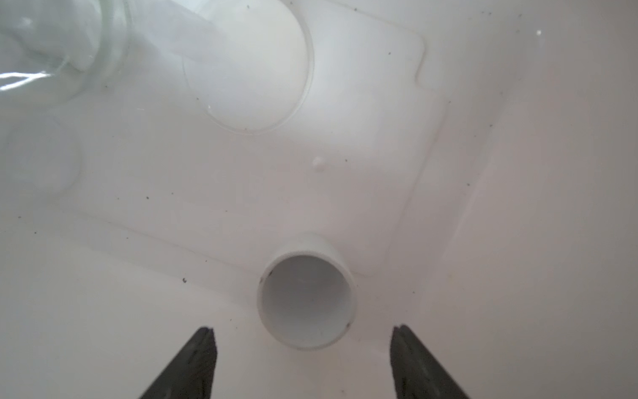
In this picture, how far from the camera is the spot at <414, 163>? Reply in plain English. Measured from the camera, the spot at <414, 163> is 0.146 meters away.
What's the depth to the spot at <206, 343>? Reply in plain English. From the lens, the spot at <206, 343> is about 0.085 meters away.
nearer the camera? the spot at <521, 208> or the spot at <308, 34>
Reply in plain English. Of the two, the spot at <521, 208> and the spot at <308, 34>, the one nearest the camera is the spot at <308, 34>.
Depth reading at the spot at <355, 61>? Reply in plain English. The z-distance from the camera to the spot at <355, 61> is 0.131 meters.
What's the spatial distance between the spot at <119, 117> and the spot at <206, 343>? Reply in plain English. The vector from the spot at <119, 117> to the spot at <206, 343> has a length of 0.118 meters.
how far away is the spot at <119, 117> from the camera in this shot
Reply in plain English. Measured from the camera, the spot at <119, 117> is 0.137 meters away.
